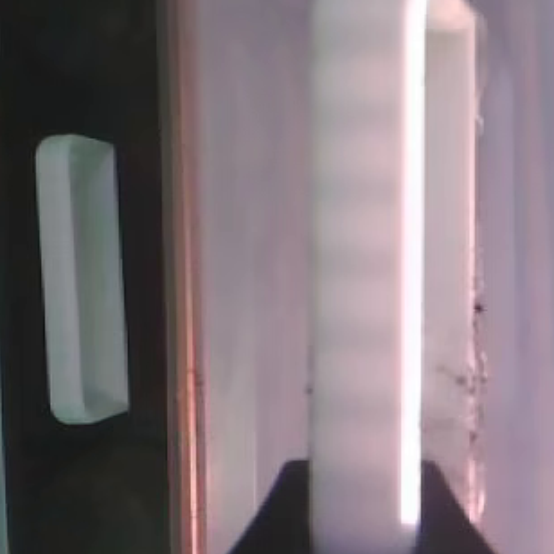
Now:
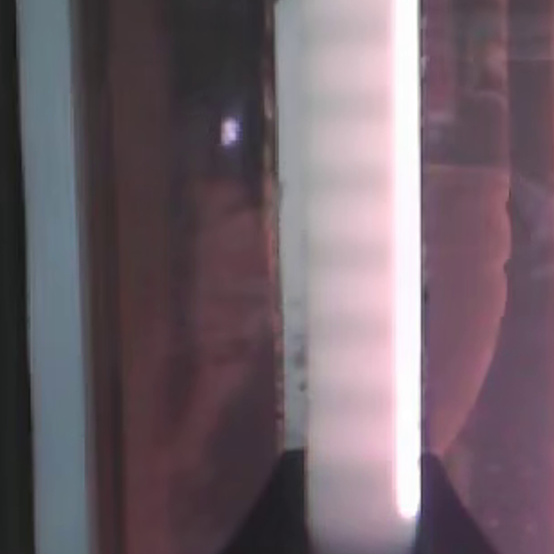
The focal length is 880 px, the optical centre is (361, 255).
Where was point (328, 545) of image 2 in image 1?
moved
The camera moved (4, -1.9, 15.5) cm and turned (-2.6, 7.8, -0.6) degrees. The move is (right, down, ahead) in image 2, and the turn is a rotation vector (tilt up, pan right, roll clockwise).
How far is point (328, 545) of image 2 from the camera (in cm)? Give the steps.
Same point in image 1: it moved, so can't triangulate
Estimated depth ≈ 9.3 cm
